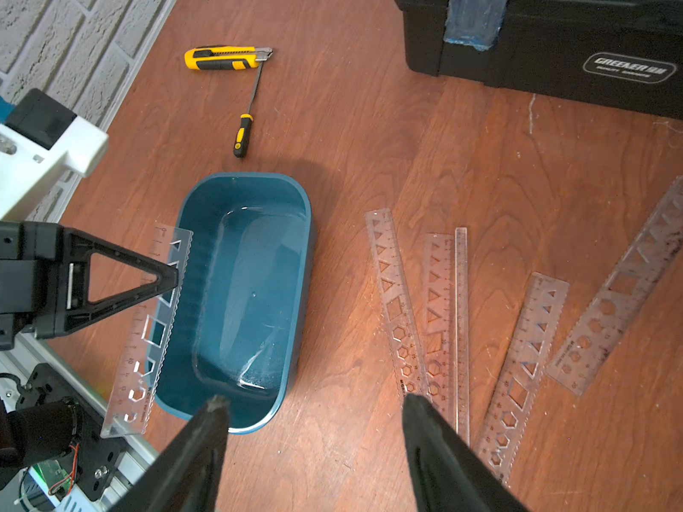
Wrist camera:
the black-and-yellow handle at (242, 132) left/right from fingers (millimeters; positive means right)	-114
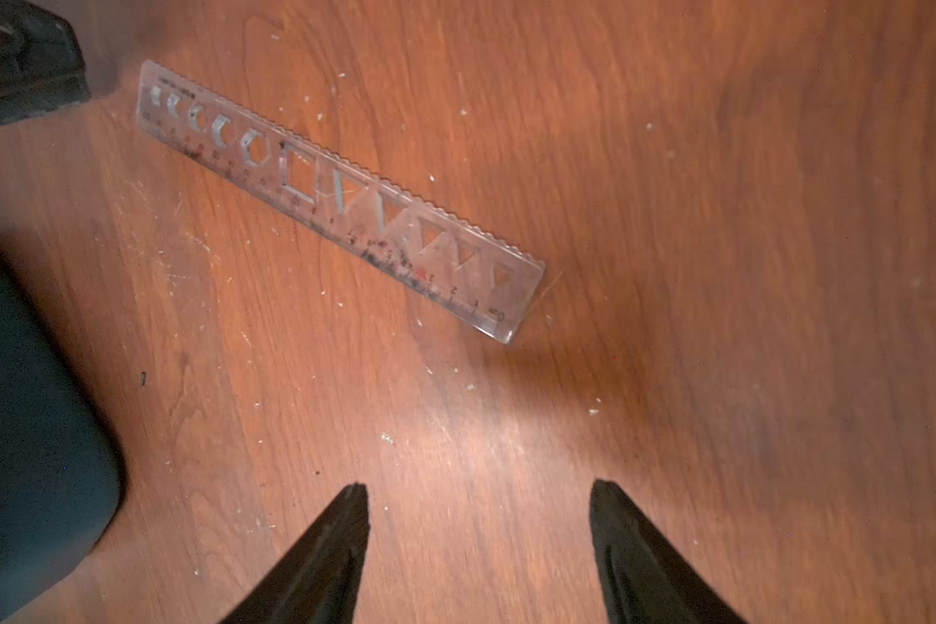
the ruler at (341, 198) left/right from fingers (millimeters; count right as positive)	-59
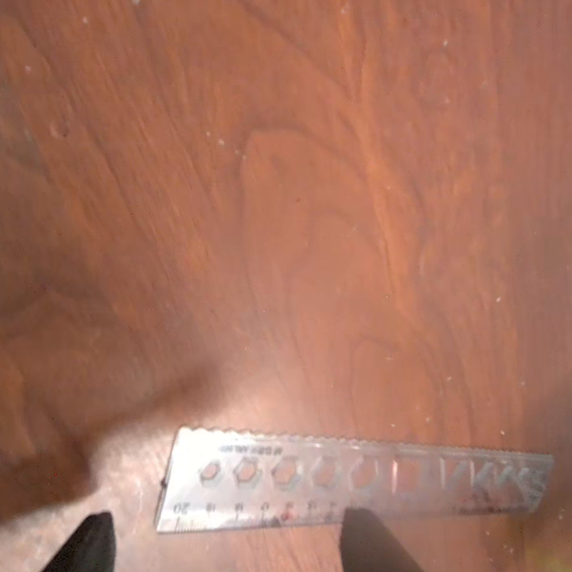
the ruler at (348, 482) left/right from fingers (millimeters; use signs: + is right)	43
